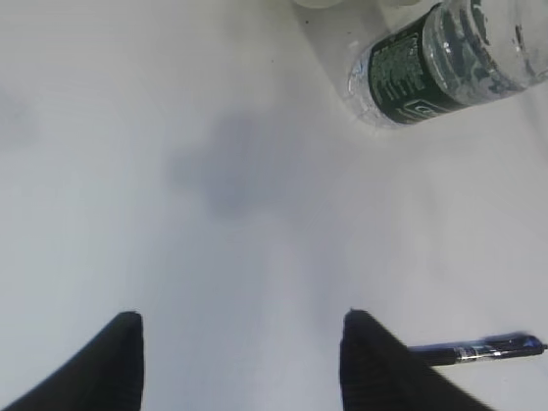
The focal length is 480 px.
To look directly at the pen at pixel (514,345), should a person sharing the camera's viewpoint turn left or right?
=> right
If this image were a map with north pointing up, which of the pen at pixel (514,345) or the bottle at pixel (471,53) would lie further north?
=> the bottle
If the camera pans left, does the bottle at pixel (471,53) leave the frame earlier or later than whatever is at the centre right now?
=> earlier
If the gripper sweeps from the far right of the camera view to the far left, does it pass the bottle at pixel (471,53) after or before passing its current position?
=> before
